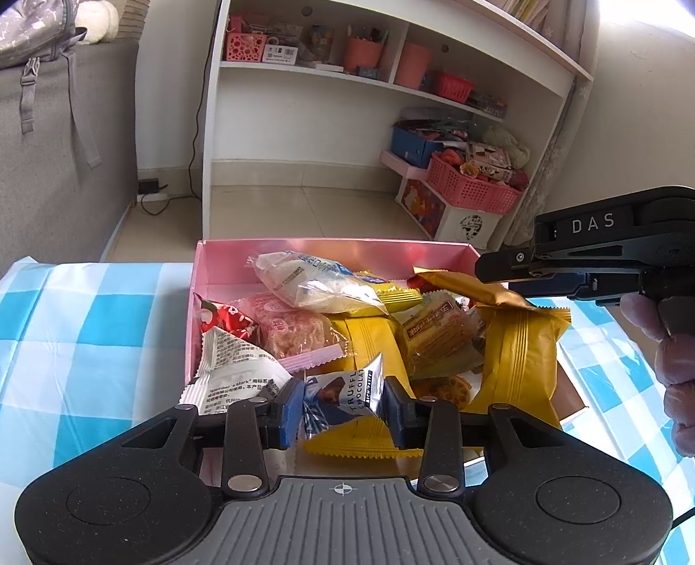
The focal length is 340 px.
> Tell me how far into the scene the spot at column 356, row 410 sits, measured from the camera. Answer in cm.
11.9 cm.
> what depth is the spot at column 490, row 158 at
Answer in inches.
35.0 in.
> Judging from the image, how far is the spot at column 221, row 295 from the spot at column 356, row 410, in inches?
6.8 in.
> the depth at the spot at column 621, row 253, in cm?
10.2 cm.
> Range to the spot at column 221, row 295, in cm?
25.3 cm.
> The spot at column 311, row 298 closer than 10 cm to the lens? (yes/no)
No.
